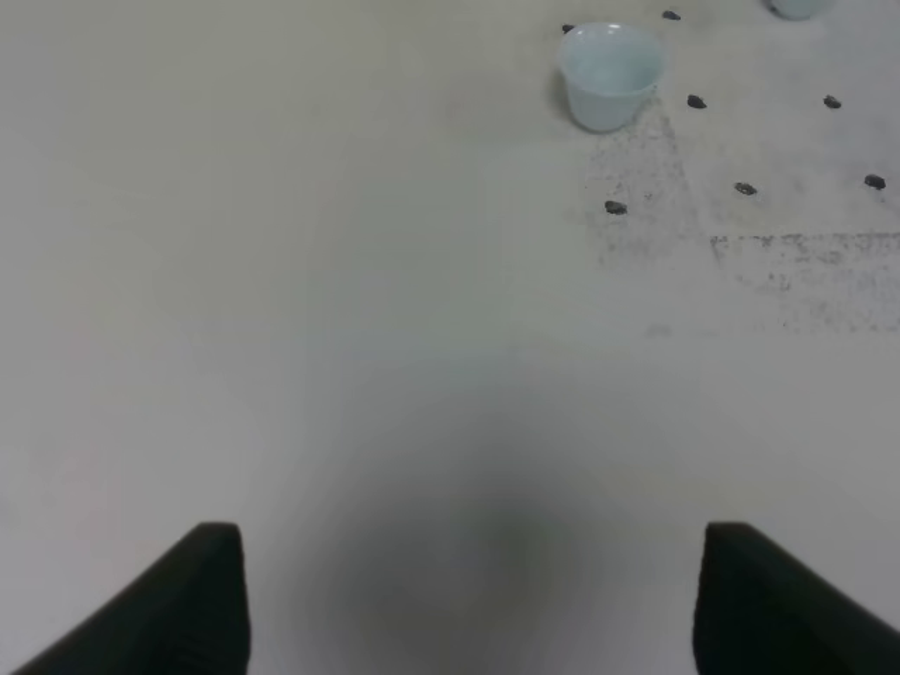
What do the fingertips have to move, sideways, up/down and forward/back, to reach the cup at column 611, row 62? right by 83 mm, then up by 32 mm, then forward by 390 mm
